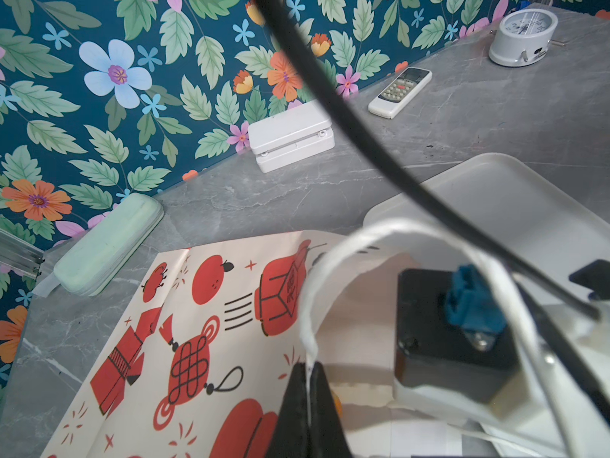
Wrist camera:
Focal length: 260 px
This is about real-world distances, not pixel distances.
[request] distance from the spot at pixel (569, 55) to the spot at pixel (42, 398)?
[reply] 926 mm
[request] distance from the spot at pixel (427, 117) to the spot at pixel (32, 104)?
[reply] 609 mm
[request] distance from the spot at pixel (303, 132) to the spot at pixel (16, 143)?
[reply] 442 mm
